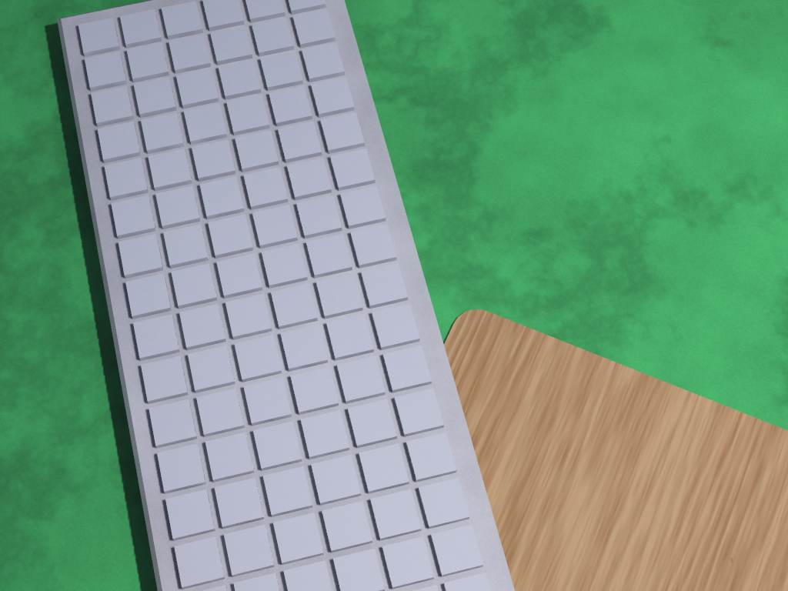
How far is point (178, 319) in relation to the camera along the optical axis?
1.810 ft

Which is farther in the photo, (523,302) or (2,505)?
(523,302)

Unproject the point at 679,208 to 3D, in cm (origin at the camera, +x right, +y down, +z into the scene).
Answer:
(12.5, -3.8, 59.2)

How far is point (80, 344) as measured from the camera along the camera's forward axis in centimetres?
56.4

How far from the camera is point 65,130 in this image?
0.609m

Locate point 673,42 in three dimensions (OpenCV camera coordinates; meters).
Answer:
(0.130, -0.118, 0.629)

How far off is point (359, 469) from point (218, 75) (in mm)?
194

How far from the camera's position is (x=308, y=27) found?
0.610 metres

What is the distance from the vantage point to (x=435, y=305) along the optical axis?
572 millimetres

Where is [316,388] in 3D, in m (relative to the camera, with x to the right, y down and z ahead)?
(-0.031, 0.037, 0.536)

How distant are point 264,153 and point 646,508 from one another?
21.8 centimetres

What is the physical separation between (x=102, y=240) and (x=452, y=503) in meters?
0.185

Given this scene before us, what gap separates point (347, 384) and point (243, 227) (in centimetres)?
8.3

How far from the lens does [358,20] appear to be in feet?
2.081

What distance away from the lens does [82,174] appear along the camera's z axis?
59.9cm

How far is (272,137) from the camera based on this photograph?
1.920ft

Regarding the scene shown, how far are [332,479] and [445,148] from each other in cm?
16.8

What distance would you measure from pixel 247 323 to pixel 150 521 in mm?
88

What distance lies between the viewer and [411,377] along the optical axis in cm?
53.8
